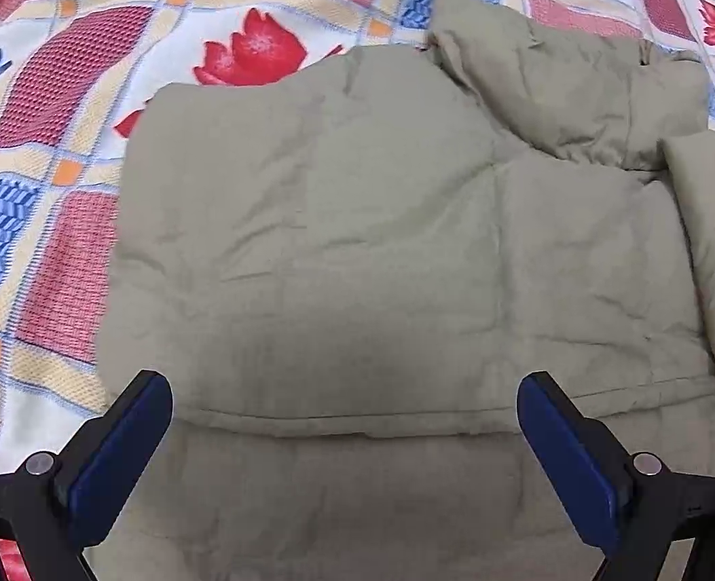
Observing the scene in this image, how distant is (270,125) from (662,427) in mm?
265

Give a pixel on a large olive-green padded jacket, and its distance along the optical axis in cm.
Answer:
(373, 225), 18.8 cm

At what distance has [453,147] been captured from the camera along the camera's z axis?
0.698ft

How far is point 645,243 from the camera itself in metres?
0.20

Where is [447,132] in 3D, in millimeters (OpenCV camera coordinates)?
(51, -87, 219)

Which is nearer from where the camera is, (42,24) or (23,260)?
(23,260)

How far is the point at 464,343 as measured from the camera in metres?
0.17

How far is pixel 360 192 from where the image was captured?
191mm

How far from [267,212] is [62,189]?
0.14 metres

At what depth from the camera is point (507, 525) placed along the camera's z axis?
160 millimetres

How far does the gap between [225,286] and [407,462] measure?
107 millimetres

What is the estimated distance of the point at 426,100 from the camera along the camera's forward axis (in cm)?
22.6

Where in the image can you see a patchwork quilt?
[0,75]

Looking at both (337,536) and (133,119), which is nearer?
(337,536)

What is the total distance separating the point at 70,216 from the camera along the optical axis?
20.0 centimetres

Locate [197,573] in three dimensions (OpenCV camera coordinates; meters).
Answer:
(-0.064, 0.120, 0.137)

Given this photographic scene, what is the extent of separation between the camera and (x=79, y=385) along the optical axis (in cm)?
17.7

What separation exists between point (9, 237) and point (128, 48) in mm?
169

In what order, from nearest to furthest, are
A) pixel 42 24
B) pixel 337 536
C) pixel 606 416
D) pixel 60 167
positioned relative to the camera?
pixel 337 536, pixel 606 416, pixel 60 167, pixel 42 24
